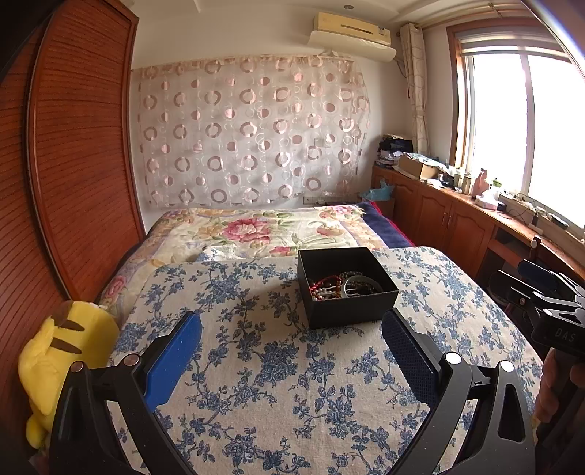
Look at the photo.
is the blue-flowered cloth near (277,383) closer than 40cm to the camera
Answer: Yes.
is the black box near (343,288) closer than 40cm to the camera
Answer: Yes.
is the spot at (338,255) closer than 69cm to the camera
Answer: Yes.
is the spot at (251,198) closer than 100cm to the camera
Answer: No.
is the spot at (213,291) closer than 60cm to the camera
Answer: Yes.
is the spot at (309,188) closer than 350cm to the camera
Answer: Yes.
